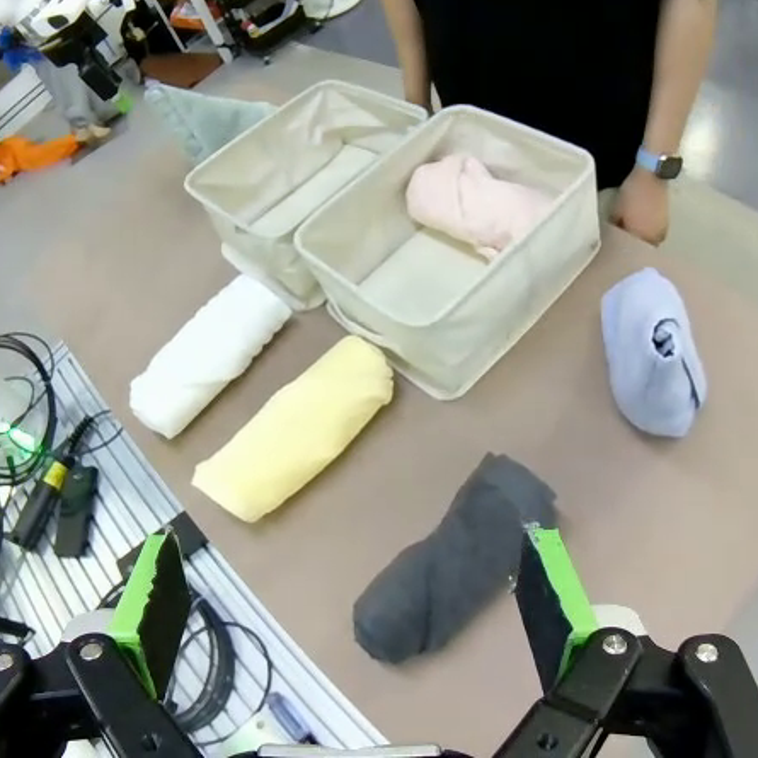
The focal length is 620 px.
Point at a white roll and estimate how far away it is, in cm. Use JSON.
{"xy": [239, 322], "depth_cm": 71.7}
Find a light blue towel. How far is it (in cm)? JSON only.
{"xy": [654, 367], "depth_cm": 42.5}
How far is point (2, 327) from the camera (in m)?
2.450
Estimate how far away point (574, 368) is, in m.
0.630
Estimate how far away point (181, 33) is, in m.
3.254
